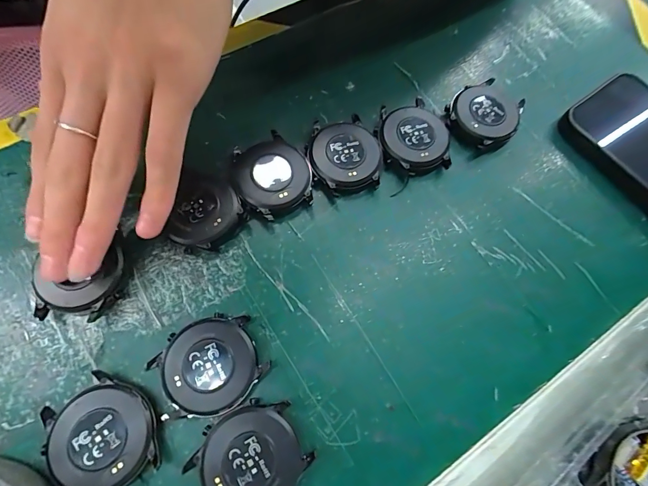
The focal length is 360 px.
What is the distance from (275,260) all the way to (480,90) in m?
0.18

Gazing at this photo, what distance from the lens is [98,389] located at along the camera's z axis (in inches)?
6.60

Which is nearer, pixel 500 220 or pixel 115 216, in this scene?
pixel 115 216

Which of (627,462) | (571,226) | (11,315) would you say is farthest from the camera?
(571,226)

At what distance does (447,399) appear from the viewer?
0.19 m

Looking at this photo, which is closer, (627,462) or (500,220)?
(627,462)

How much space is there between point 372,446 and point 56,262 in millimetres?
176

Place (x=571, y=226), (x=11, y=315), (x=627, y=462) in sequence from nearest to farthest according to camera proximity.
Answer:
(x=627, y=462)
(x=11, y=315)
(x=571, y=226)

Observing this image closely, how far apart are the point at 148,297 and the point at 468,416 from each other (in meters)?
0.18

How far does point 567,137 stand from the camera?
24.6 centimetres

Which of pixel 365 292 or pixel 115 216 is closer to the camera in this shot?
pixel 115 216

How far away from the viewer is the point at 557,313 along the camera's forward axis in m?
0.20

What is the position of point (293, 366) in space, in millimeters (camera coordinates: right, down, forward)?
(-16, 63, 186)

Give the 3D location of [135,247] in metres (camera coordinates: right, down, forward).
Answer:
(-0.105, 0.002, 0.202)

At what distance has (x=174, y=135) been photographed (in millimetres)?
166

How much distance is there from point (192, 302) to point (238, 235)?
4.4 cm

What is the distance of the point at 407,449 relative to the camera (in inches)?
6.96

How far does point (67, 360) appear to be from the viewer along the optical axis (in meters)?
0.18

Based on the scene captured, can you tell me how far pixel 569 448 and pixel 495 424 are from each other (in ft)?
0.10

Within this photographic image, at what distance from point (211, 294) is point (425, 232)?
12.7 cm

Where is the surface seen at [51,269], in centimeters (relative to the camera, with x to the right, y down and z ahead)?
(-13.0, 1.3, 17.4)

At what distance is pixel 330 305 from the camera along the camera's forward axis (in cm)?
19.8

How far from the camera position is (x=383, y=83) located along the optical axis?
0.25 metres
